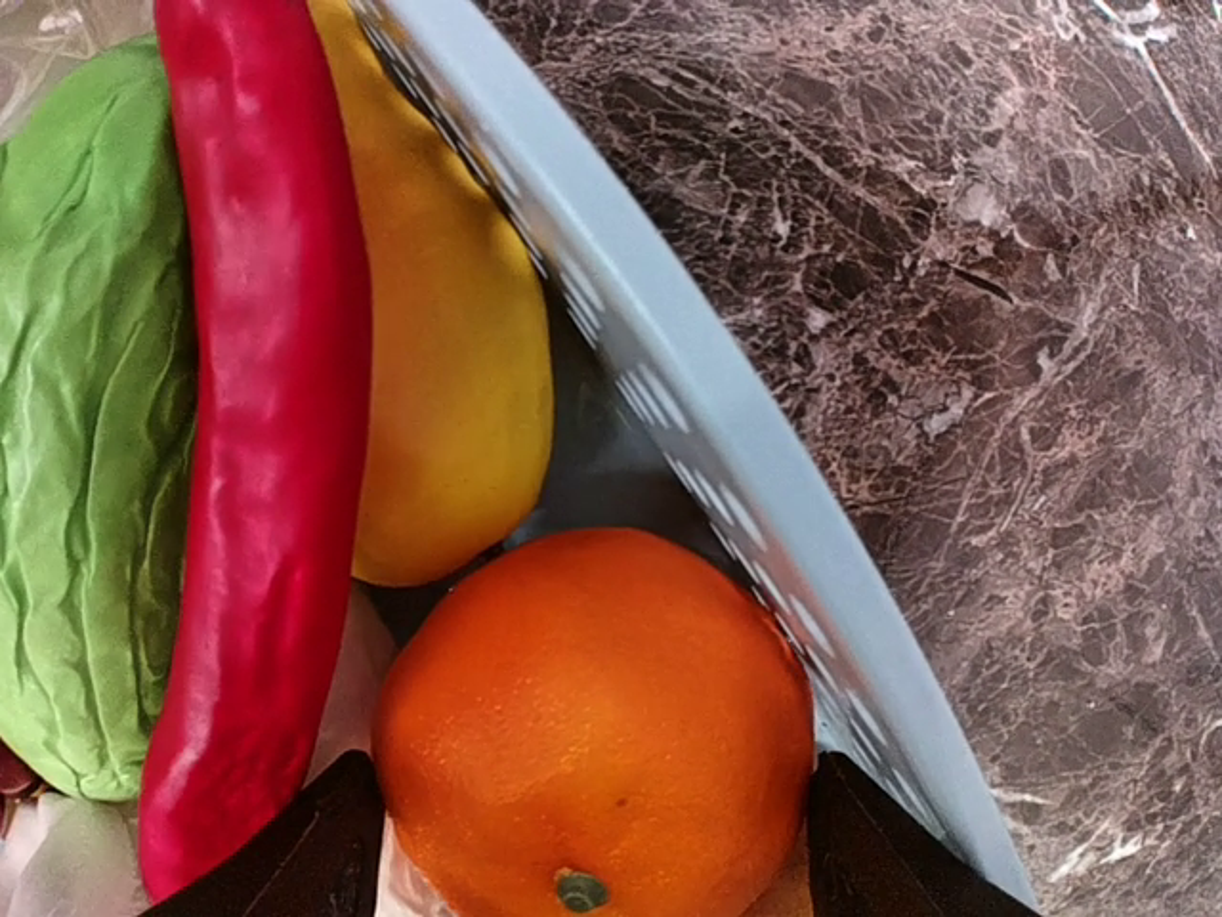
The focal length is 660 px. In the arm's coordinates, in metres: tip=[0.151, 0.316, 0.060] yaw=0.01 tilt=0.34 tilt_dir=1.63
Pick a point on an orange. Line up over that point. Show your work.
Orange: pixel (602, 734)
Going straight down, the gripper lands at: (595, 792)
Offset right in the picture ≈ 0.001 m
Offset up in the picture ≈ 0.019 m
Picture right, in the arm's axes = (cos(yaw), sin(yaw)) = (cos(0.01), sin(0.01)) = (1.000, 0.010)
Picture up, in the arm's axes = (-sin(yaw), cos(yaw)) = (-0.010, 1.000)
Move = offset right × picture right + offset up × picture up = 0.001 × (1.000, 0.010) + 0.019 × (-0.010, 1.000) = (0.001, 0.019) m
Goal = tip + move = (0.151, 0.316) + (0.001, 0.019) = (0.152, 0.335) m
Distance to move = √(0.001² + 0.019²) = 0.019 m
Lined up to begin with (within 0.02 m)? 0.019 < 0.02, so yes
